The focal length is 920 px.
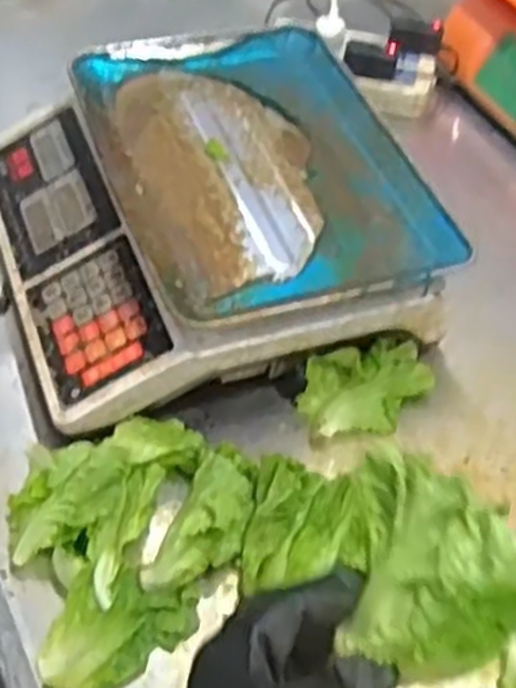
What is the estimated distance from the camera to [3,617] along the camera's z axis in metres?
0.561

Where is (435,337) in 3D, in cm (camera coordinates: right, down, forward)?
(13.9, -0.6, 72.3)

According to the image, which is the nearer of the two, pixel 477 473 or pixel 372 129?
pixel 477 473

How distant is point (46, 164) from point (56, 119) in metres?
0.051

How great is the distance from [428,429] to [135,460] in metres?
0.231

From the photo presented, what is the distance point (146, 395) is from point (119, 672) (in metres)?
0.182

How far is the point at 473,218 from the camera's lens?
2.877ft

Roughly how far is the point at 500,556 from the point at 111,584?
10.54 inches

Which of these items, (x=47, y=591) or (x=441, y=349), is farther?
(x=441, y=349)

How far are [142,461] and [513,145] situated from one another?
0.546 metres

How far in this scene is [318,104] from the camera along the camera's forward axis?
78.1 cm

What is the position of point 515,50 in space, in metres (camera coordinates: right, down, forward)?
(0.256, -0.293, 0.918)

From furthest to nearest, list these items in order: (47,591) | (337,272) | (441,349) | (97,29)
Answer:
(97,29) > (441,349) > (337,272) > (47,591)

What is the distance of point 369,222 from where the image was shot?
0.703 meters

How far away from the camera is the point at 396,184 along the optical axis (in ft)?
2.379

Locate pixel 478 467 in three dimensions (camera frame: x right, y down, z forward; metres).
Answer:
(0.166, 0.092, 0.695)

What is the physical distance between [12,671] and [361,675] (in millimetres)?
234

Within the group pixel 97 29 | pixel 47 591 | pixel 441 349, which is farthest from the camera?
pixel 97 29

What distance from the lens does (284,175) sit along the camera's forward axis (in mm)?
729

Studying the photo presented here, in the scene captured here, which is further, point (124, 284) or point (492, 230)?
point (492, 230)

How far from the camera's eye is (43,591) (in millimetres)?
598

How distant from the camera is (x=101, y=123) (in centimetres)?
74.5

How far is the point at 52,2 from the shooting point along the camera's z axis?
41.17 inches
